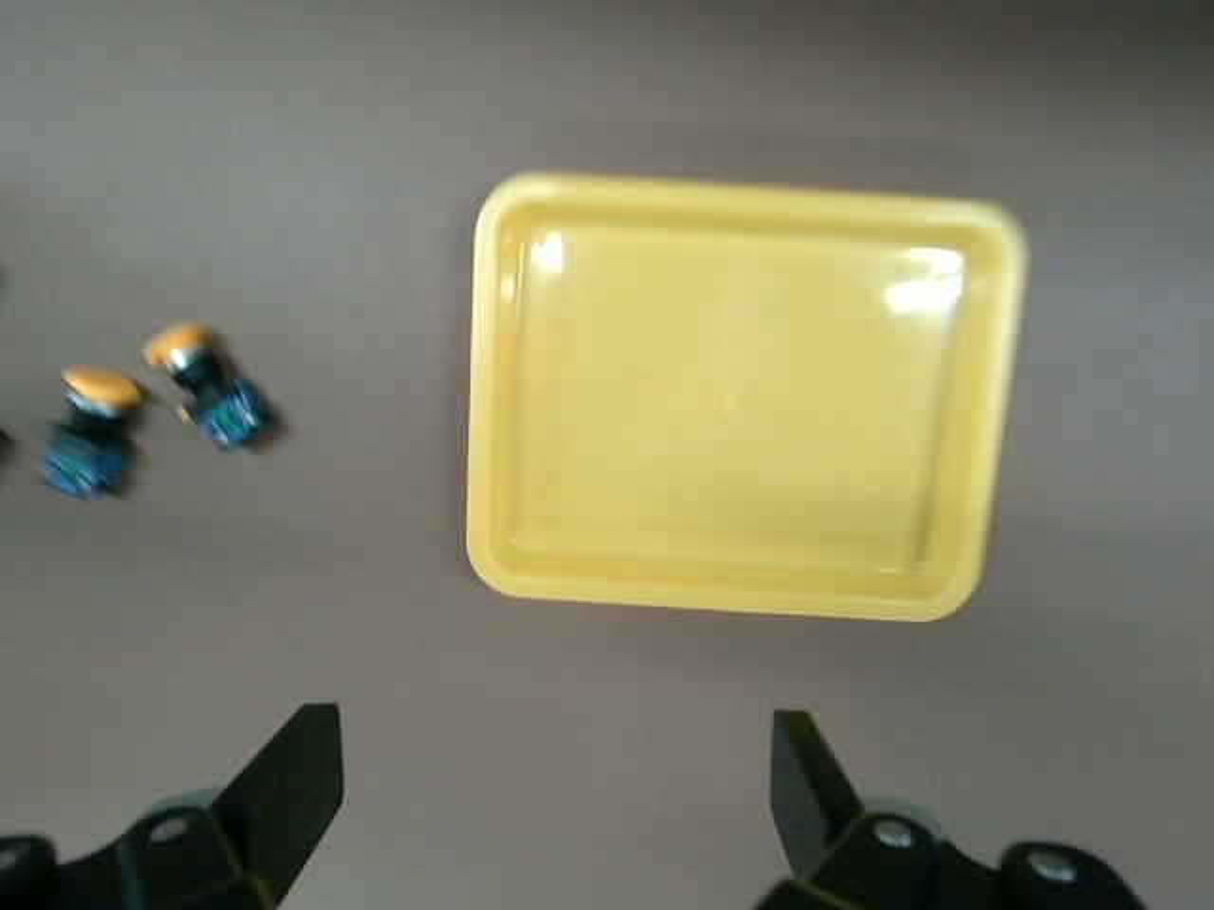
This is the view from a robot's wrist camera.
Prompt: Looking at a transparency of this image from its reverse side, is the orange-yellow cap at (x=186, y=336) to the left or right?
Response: Right

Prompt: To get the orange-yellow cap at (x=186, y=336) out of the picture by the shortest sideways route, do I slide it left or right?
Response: Left

